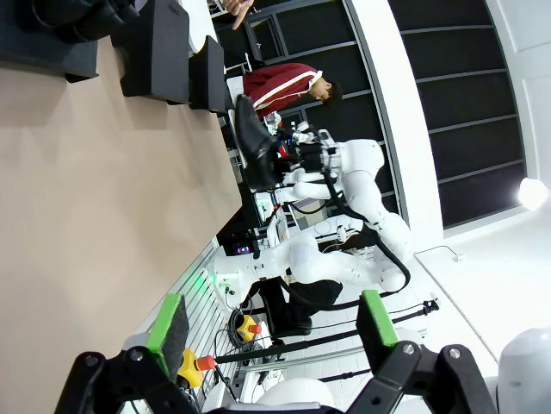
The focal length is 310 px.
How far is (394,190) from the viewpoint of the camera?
447.8 cm

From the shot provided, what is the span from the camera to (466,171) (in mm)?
4000

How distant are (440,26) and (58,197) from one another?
496.9 cm

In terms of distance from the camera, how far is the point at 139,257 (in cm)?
48.6

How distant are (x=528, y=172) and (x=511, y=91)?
1.271 m

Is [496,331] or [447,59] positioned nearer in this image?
[496,331]

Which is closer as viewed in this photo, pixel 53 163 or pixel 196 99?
pixel 53 163

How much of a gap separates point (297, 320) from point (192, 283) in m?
1.792

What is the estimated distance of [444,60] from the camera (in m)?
3.669

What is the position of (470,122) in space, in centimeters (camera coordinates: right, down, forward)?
(286.8, -131.3, 381.4)

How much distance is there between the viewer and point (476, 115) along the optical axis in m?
3.772

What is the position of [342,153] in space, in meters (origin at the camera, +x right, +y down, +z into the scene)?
(0.192, -0.164, 0.860)

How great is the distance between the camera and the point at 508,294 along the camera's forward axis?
246.0cm

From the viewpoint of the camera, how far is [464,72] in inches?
143.48

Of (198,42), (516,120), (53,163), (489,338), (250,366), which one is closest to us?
(53,163)

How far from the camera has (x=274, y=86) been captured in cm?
250.9

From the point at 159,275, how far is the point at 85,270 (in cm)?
19.2

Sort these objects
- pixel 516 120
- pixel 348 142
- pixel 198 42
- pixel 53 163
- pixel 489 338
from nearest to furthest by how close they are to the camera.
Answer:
pixel 53 163 < pixel 348 142 < pixel 198 42 < pixel 489 338 < pixel 516 120

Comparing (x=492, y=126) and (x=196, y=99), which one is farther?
(x=492, y=126)

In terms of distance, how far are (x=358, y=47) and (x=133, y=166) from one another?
4540 millimetres

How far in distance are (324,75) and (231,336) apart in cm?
416.8

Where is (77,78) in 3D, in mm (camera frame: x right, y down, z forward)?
(-292, -197, 368)

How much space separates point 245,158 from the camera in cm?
83.7
